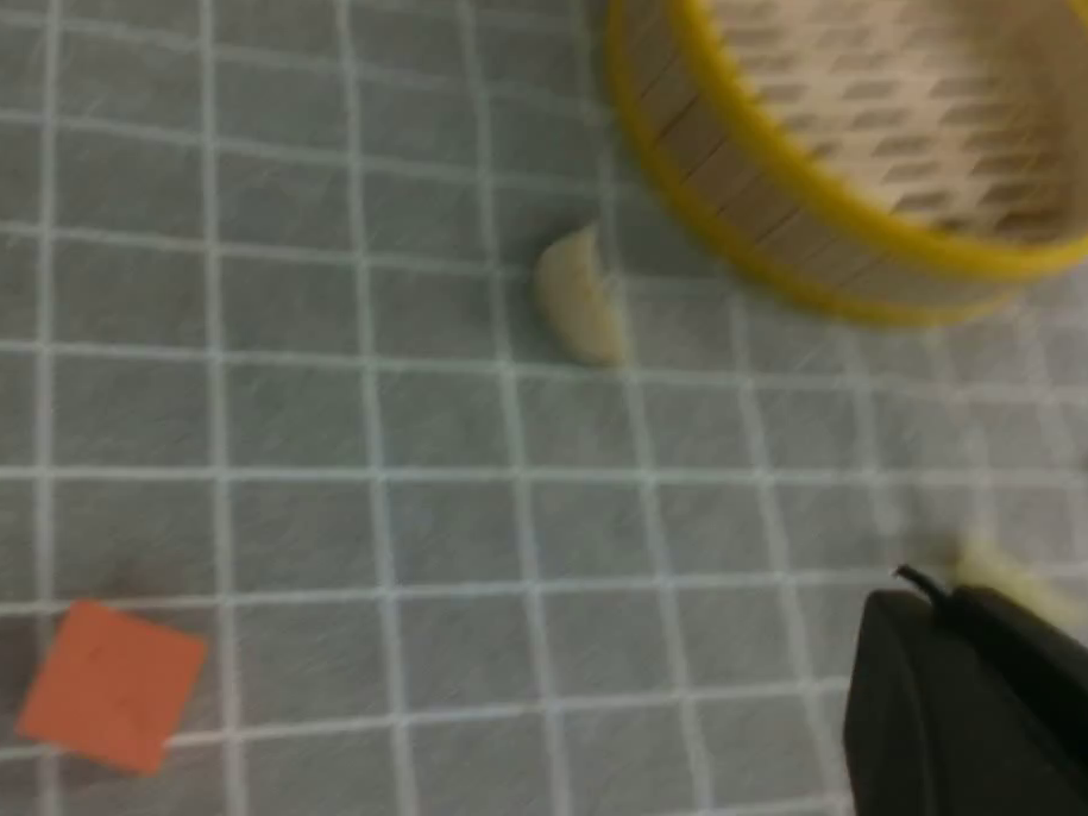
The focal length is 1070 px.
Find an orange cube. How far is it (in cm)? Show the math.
Position in the image: (108, 695)
Opposite edges: (44, 664), (180, 710)
Size in pixels = sqrt((180 - 44)^2 + (710 - 664)^2) = 144 px
Actual size: about 3.5 cm
Distance = focal length * actual size / size in pixels = 1070 * 3.5 / 144 = 26.0 cm
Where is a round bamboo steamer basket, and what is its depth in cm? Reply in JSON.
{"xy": [880, 110], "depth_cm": 46.0}
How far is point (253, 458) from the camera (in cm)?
33.3
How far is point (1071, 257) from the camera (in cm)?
40.2
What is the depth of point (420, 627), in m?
0.33
